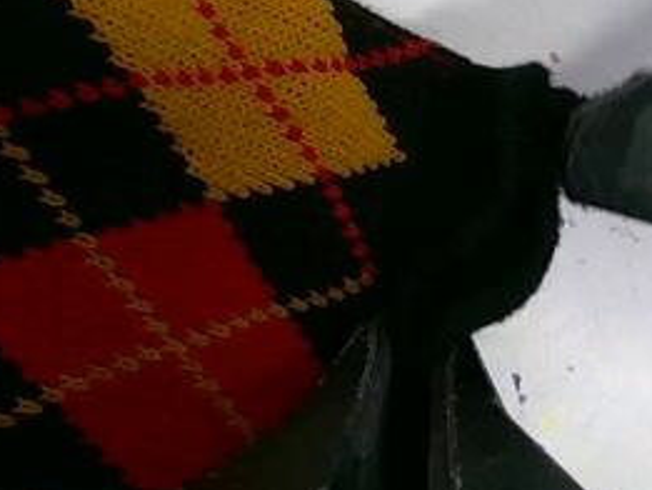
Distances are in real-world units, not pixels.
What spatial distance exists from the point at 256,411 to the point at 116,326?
24mm

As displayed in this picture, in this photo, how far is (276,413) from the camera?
0.455ft

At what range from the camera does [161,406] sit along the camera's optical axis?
129 millimetres

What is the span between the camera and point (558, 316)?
18.9cm

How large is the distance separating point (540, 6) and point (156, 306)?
10.0 cm

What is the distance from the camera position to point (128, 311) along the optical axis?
0.412 ft

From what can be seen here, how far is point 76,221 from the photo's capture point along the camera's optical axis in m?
0.121

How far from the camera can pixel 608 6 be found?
196 millimetres

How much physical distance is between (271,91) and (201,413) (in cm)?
4.4

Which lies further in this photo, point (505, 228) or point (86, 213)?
point (505, 228)

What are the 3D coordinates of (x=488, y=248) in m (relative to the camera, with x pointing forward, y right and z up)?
(0.157, 0.026, -0.001)

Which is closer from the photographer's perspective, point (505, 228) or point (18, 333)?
point (18, 333)

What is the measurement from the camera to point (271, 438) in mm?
100

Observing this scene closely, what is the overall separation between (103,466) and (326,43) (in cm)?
6.5

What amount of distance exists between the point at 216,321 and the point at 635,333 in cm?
10.8

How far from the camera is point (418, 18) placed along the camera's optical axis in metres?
0.165

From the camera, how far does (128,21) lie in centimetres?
12.4

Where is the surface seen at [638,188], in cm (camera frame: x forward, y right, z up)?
(12.0, 3.9, 0.7)

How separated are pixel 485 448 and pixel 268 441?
2.2cm

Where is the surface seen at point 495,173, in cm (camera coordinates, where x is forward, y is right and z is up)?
(15.9, 2.8, 1.2)
